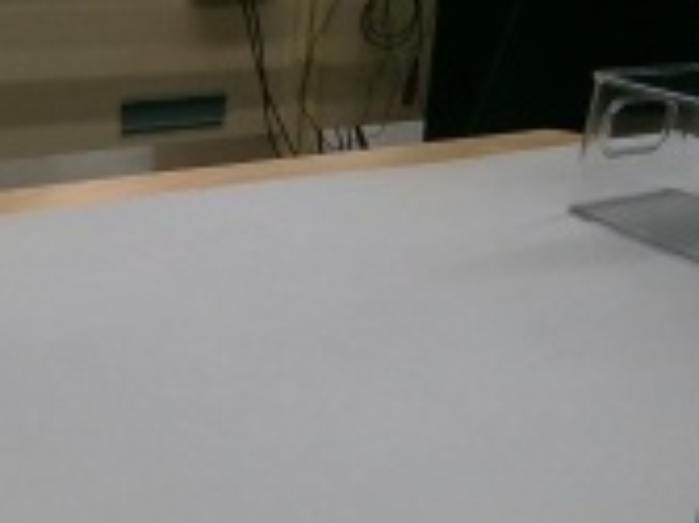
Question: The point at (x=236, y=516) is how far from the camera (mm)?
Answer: 238 millimeters

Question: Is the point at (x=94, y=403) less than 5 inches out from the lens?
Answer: no

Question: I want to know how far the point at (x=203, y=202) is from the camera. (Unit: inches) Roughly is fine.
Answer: 19 inches

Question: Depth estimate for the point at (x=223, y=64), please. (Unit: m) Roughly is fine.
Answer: 1.67 meters

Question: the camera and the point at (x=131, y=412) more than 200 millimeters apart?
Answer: yes

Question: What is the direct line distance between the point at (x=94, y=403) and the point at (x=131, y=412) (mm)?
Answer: 13 millimeters

